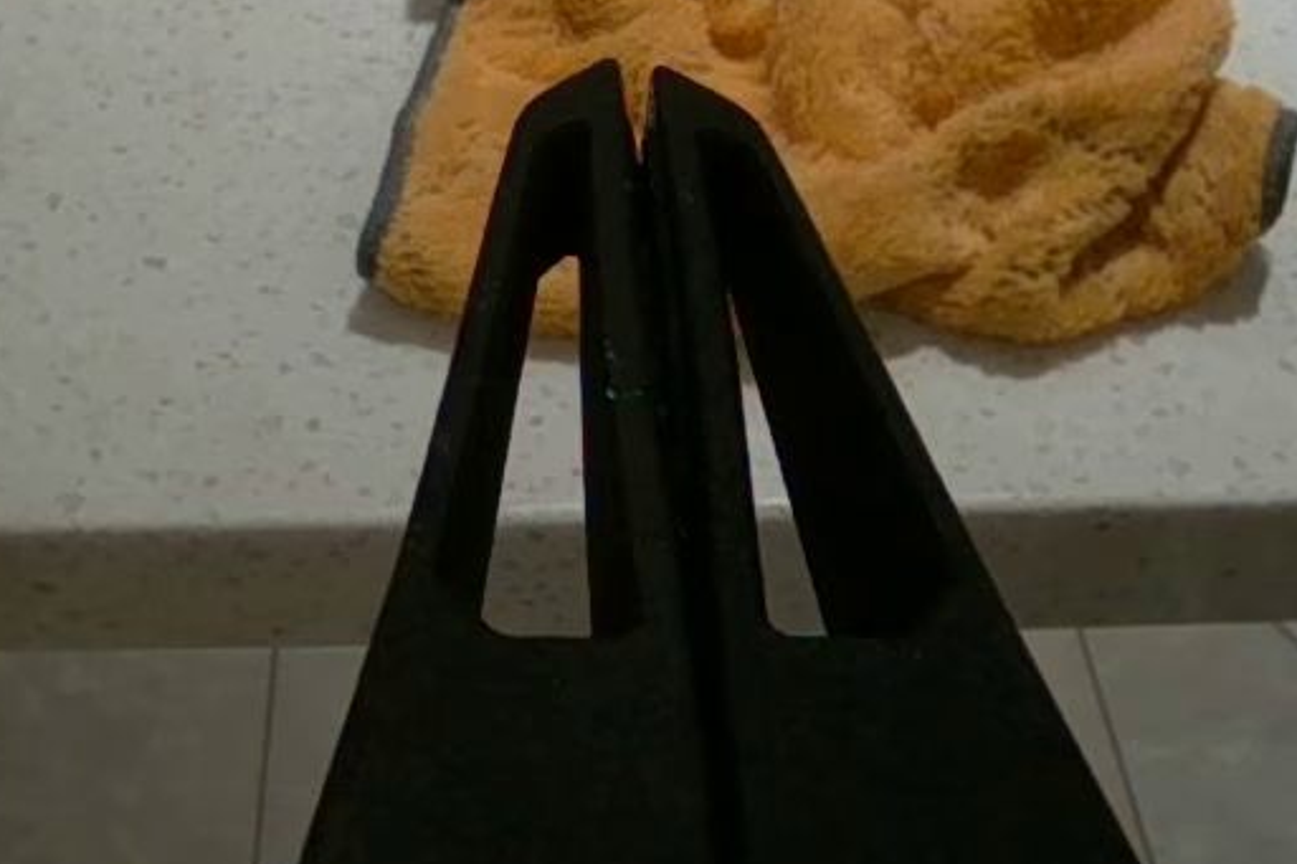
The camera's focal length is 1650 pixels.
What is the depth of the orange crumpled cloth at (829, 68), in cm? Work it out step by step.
Real size ≈ 17.7 cm
Opposite edges: (428, 50), (1261, 89)
Apparent size = √((1261 - 428)² + (89 - 50)²) = 834 px
Depth = focal length × real size / apparent size = 1650 × 17.7 / 834 = 35.0 cm
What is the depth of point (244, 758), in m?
1.13
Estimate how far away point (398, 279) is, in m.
0.32
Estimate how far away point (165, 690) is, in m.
1.16
